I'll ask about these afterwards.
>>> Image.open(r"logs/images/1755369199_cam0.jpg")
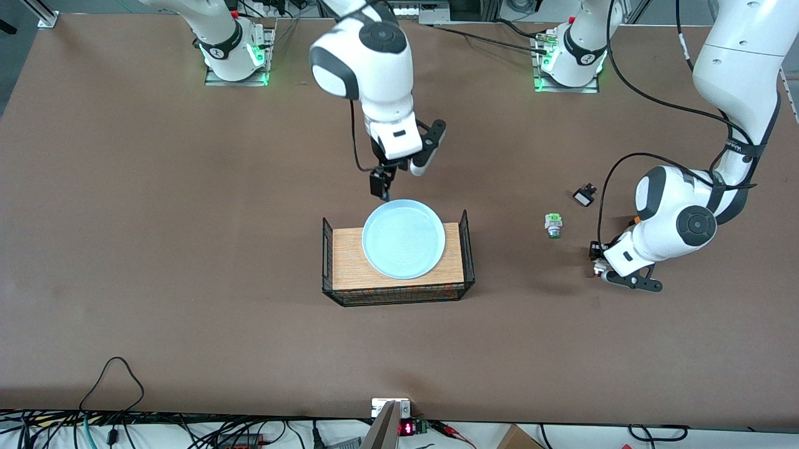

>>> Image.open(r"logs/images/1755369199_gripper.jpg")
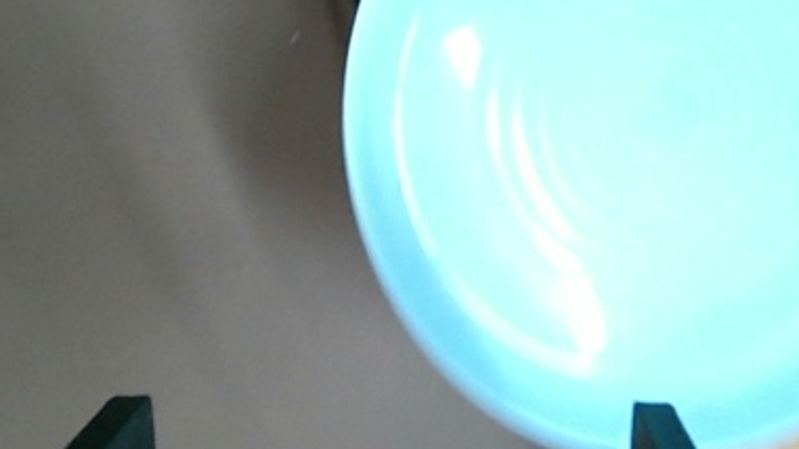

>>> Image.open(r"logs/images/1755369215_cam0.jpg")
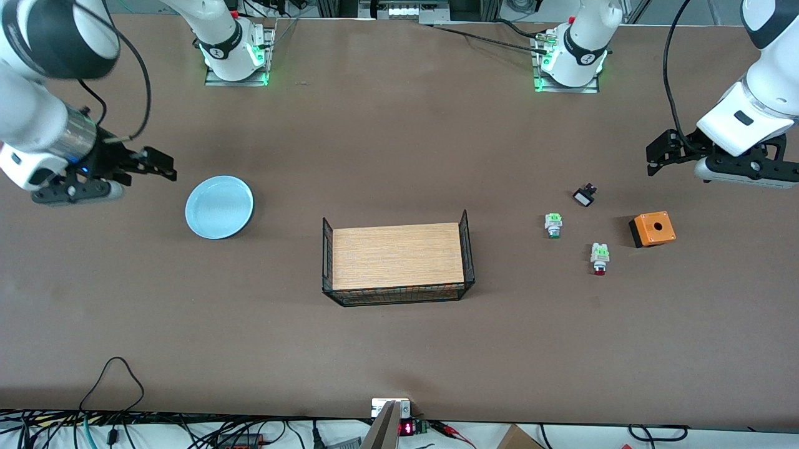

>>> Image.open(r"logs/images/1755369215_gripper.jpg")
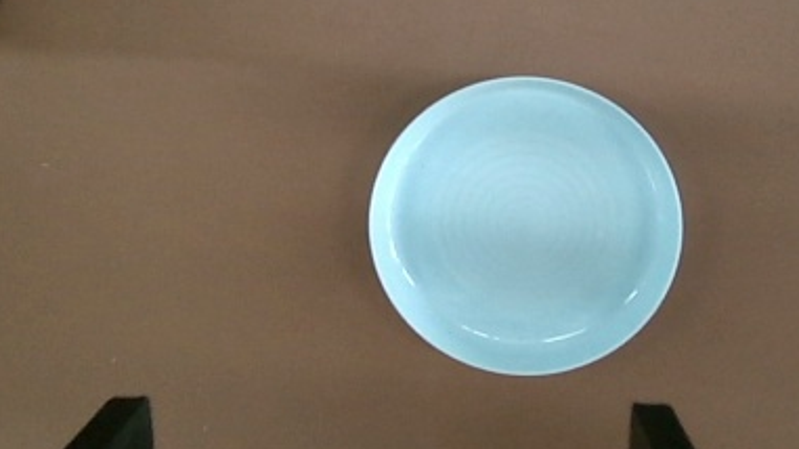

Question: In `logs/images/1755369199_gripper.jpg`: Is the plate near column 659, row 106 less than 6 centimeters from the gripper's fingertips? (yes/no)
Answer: no

